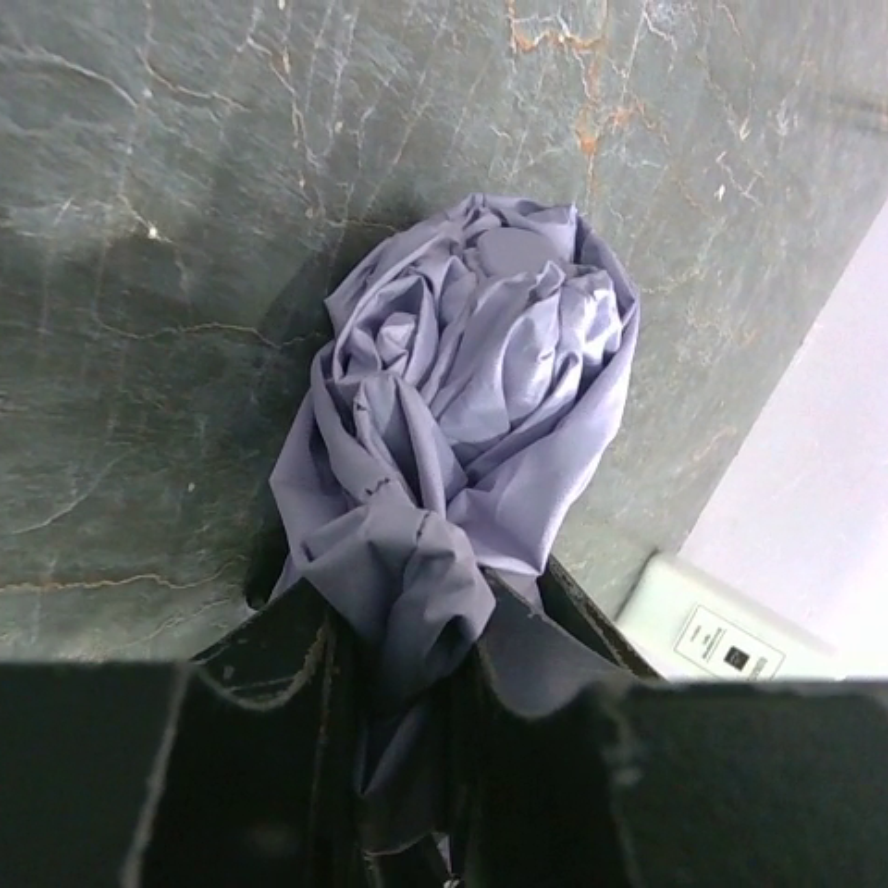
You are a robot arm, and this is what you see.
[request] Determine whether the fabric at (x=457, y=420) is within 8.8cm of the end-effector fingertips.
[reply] yes
